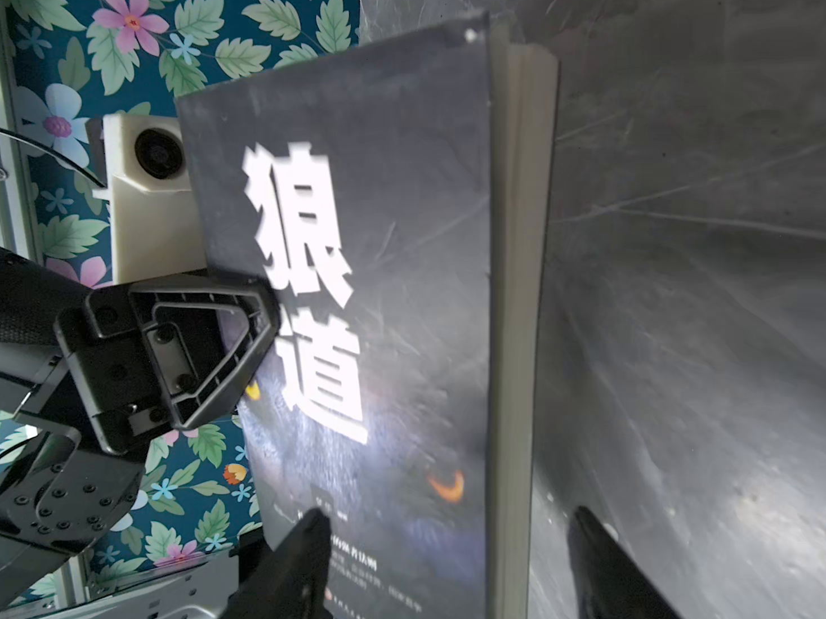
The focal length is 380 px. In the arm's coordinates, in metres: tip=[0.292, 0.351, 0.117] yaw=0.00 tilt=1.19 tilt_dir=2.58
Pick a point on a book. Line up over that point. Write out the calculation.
Book: pixel (371, 160)
Where the gripper would land: (496, 510)
Offset right in the picture ≈ -0.009 m
Offset up in the picture ≈ 0.087 m
Picture right, in the arm's axes = (cos(yaw), sin(yaw)) = (cos(0.00), sin(0.00)) = (1.000, 0.000)
Picture up, in the arm's axes = (-sin(yaw), cos(yaw)) = (0.000, 1.000)
Move = offset right × picture right + offset up × picture up = -0.009 × (1.000, 0.000) + 0.087 × (0.000, 1.000) = (-0.009, 0.087) m
Target = tip + move = (0.292, 0.351) + (-0.009, 0.087) = (0.283, 0.438) m
Length of the move = √((-0.009)² + 0.087²) = 0.087 m
Lined up before moving (within 0.02 m)? 0.087 ≥ 0.02, so no
